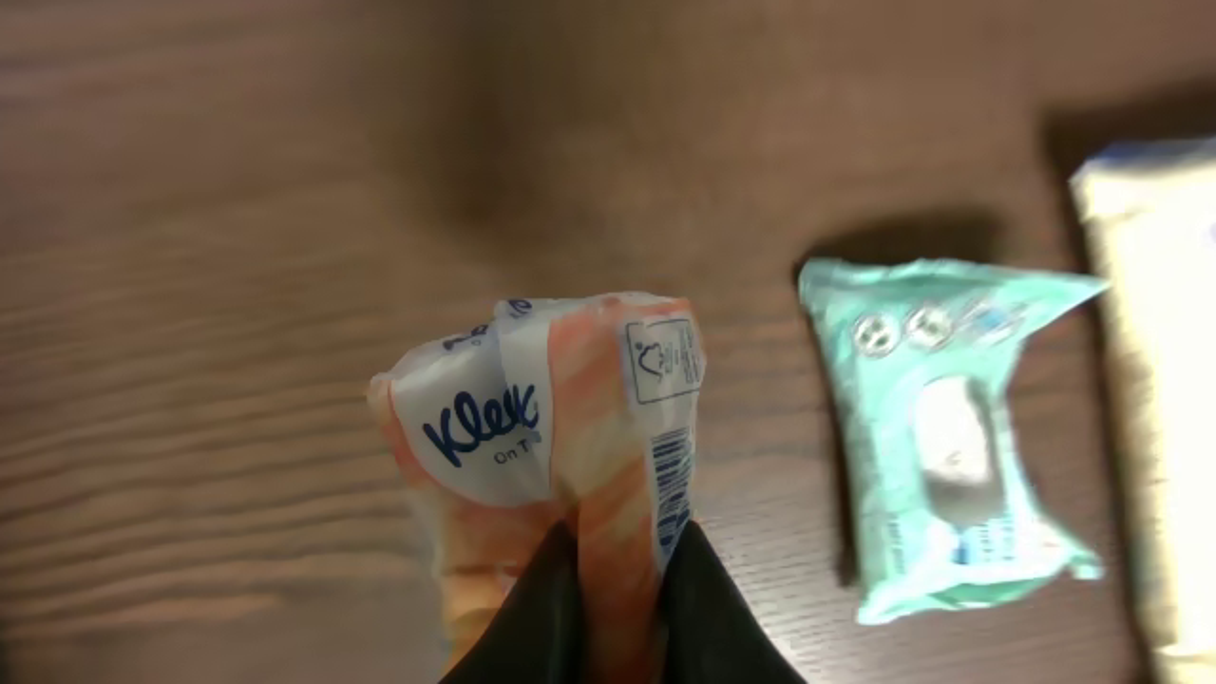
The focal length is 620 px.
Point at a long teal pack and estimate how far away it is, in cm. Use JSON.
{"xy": [926, 323], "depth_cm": 18.8}
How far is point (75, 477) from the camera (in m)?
0.224
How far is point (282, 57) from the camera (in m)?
0.214
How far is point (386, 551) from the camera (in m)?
0.226
